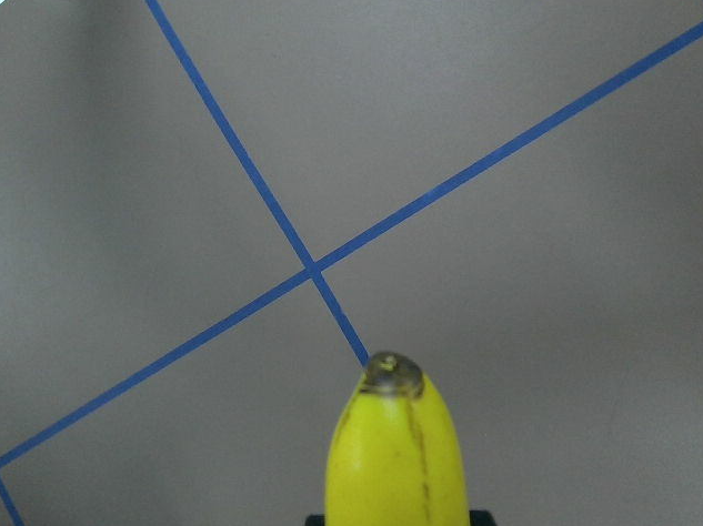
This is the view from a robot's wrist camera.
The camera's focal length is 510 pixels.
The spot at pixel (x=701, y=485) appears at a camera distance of 0.41 m.
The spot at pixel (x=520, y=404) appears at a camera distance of 0.43 m.
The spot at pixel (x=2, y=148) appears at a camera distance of 0.52 m.
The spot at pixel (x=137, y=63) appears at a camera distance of 0.49 m.
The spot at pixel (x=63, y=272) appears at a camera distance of 0.51 m.
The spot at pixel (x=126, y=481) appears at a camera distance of 0.50 m.
